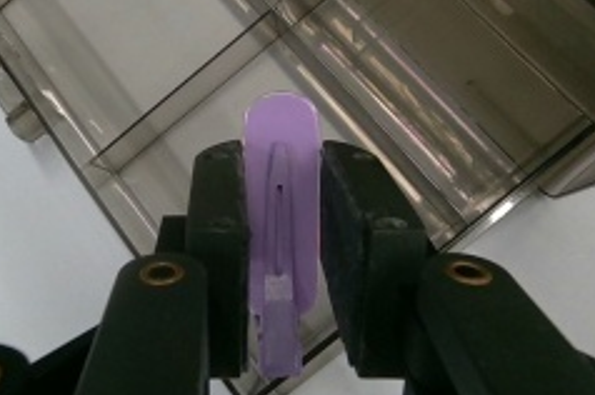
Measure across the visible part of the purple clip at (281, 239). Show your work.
Actual span ≈ 4.7 cm
Edge pixels: (281, 93), (281, 376)
Span in the image = 376 − 93 = 283 px
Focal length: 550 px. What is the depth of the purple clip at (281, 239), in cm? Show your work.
Distance from the camera = focal length × actual span ÷ span in the image = 550 × 4.7 ÷ 283 = 9.1 cm
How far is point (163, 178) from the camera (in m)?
0.159
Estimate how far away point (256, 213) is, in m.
0.091
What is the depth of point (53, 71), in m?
0.171
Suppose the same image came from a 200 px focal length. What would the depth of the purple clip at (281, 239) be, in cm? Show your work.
Distance from the camera = focal length × actual span ÷ span in the image = 200 × 4.7 ÷ 283 = 3.3 cm
